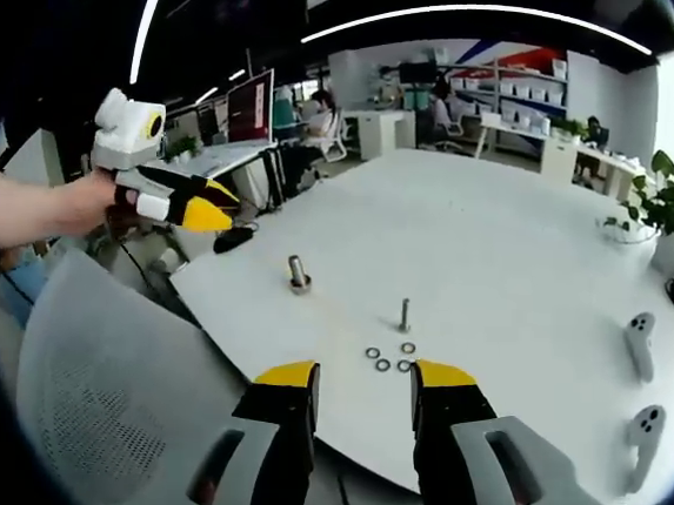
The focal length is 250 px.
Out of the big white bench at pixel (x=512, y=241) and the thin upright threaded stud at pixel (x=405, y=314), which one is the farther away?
the big white bench
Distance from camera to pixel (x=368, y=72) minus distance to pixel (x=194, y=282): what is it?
about 4.46 m
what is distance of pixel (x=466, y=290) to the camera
about 0.36 m
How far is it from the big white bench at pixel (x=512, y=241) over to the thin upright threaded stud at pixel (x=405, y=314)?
about 0.34 m
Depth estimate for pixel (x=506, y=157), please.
about 3.45 m
